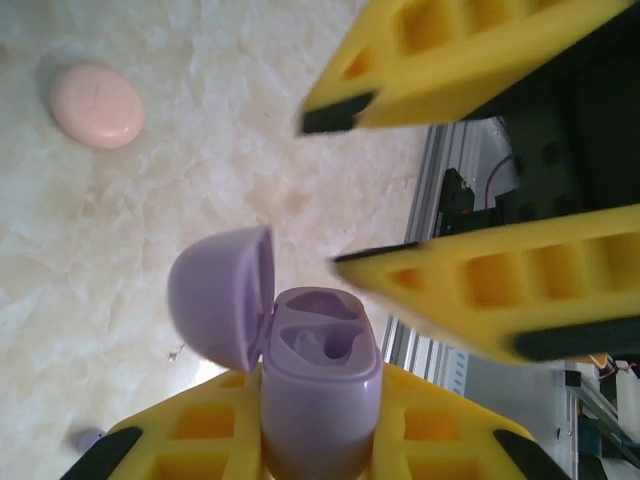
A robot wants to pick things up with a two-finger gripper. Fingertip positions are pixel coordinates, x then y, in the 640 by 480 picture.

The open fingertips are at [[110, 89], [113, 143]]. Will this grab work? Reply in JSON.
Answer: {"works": false, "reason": "too_narrow"}

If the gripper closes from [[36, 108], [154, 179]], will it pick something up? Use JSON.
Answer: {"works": false, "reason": "slips"}

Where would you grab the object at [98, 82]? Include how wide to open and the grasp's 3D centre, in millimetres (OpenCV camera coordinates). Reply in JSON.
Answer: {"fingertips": [[33, 69], [149, 148]], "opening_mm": 71, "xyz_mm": [-130, -78, 234]}

